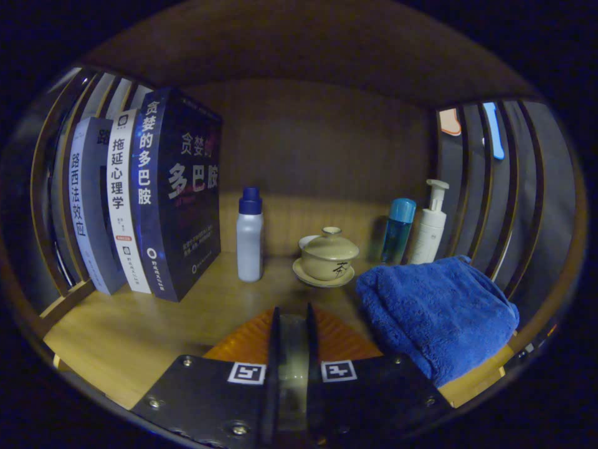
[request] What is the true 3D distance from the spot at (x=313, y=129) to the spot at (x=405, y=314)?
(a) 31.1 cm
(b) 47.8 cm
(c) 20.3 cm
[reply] a
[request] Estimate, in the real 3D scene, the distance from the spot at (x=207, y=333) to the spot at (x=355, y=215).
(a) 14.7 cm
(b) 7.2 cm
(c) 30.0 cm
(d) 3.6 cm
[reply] c
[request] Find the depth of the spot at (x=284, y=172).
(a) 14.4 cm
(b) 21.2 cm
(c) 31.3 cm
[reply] c
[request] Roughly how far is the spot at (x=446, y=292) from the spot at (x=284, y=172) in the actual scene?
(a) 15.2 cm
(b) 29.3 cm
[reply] b
